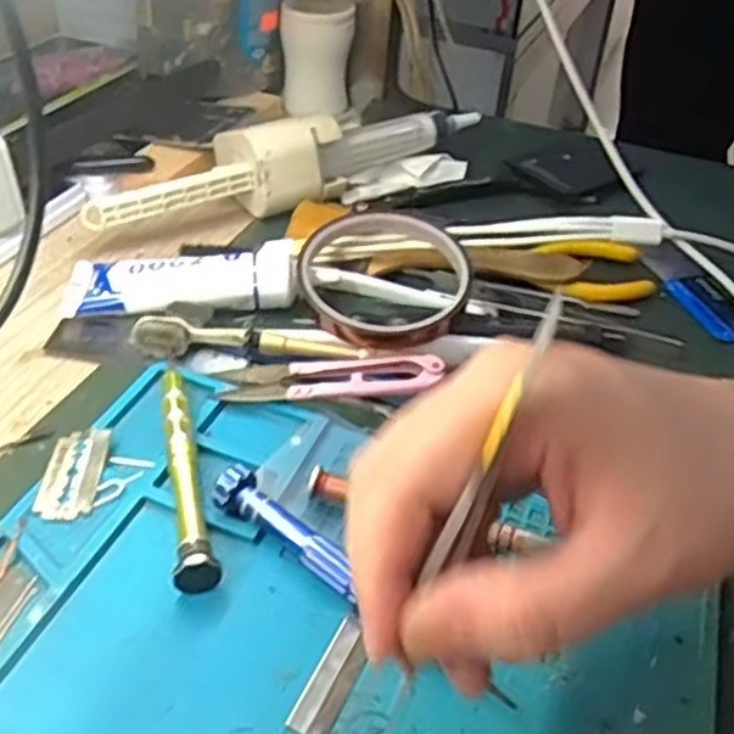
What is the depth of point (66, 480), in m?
0.321
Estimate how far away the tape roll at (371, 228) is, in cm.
41.1
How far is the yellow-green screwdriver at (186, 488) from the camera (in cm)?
32.3
